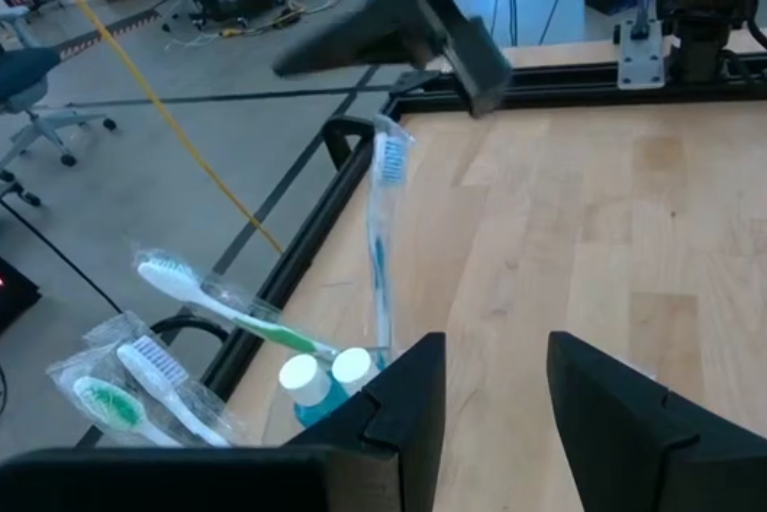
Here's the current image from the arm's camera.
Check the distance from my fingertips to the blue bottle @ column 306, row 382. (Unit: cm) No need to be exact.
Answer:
My estimate: 17 cm.
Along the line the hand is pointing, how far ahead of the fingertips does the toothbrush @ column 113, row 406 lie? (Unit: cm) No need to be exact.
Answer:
About 6 cm along the axis.
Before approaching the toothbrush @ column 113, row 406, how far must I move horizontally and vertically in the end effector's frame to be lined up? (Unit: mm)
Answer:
Shift 150 mm left and 65 mm down.
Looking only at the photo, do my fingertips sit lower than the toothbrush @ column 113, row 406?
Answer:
No.
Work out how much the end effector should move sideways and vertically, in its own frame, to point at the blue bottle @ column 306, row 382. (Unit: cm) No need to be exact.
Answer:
Shift 9 cm left and 9 cm down.
